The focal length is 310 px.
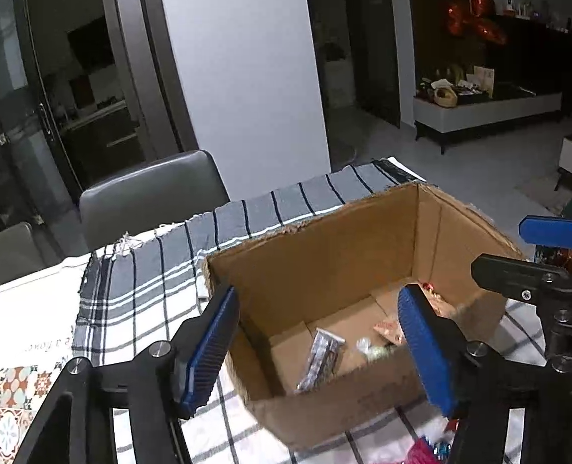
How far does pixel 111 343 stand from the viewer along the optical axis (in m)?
0.391

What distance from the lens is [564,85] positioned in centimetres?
206.3

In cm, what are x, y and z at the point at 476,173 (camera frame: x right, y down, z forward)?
(132.2, -39.7, 181.6)

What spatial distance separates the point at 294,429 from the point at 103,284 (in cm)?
47.7

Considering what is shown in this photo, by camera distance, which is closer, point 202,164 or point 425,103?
point 202,164

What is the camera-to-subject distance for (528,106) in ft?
6.645

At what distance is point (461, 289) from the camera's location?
288 millimetres

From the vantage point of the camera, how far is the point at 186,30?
99.2 cm

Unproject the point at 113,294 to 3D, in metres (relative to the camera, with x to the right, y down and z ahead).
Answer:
(-0.309, 0.115, 0.477)

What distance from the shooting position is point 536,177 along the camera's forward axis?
5.317ft

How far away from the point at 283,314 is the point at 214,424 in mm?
152

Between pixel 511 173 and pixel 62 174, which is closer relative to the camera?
pixel 62 174

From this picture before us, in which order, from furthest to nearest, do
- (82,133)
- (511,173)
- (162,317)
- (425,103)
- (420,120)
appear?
(82,133), (420,120), (425,103), (511,173), (162,317)

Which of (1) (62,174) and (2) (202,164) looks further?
(1) (62,174)

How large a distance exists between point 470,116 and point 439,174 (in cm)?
63.2

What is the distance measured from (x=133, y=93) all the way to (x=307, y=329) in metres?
1.472

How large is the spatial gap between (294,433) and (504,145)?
2.760m

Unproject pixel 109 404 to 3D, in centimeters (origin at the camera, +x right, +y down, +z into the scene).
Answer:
(-5.4, 5.2, 7.0)

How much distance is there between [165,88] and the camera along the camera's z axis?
1115 millimetres

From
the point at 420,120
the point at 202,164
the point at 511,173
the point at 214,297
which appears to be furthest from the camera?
the point at 420,120

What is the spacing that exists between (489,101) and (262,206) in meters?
2.339

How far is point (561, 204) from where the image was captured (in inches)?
52.97

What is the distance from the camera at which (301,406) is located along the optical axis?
0.534ft
